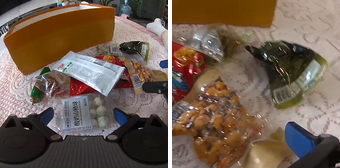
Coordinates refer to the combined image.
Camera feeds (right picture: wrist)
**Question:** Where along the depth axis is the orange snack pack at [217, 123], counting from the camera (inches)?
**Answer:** 6.2 inches

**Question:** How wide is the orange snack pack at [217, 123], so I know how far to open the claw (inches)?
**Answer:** 2.5 inches

